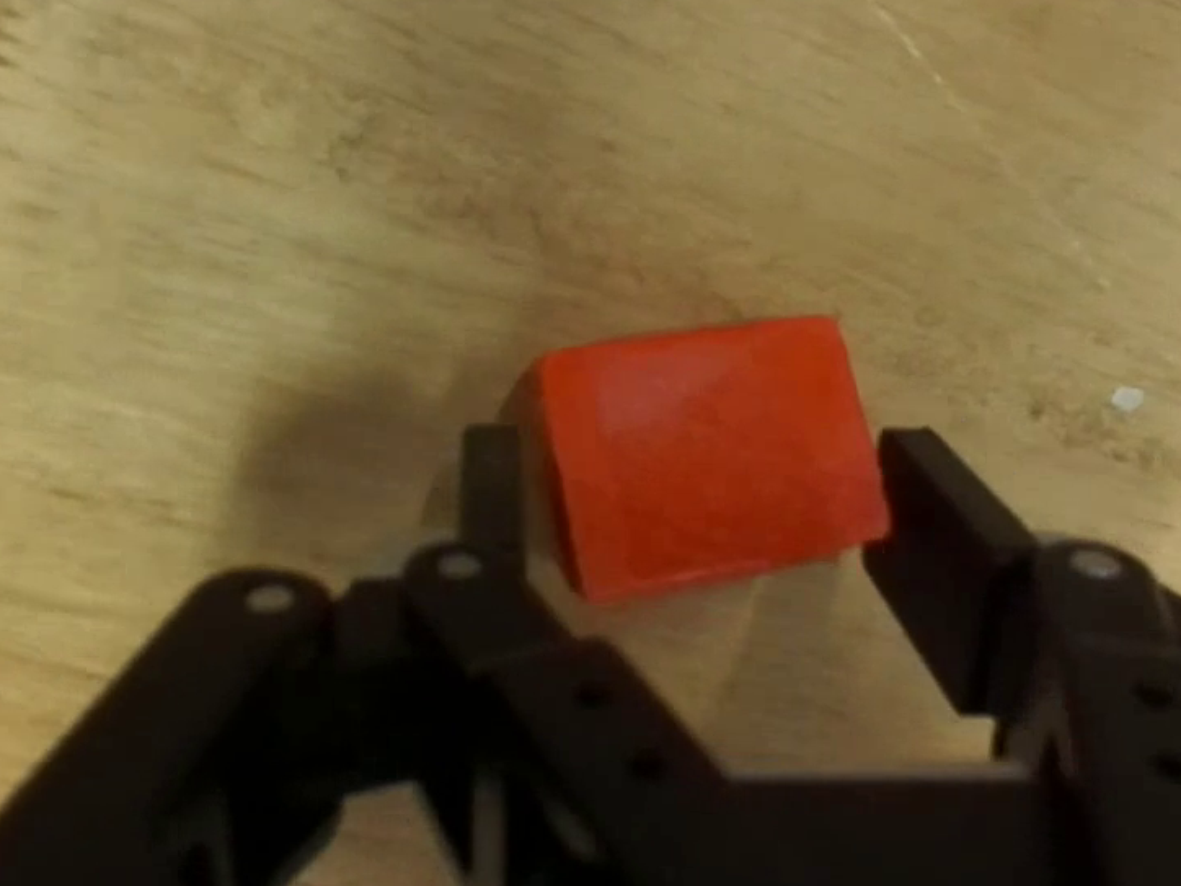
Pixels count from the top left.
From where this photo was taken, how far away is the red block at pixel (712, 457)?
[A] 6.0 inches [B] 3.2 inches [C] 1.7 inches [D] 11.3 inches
A

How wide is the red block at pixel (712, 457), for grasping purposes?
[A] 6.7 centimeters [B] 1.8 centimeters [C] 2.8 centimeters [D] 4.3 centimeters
D

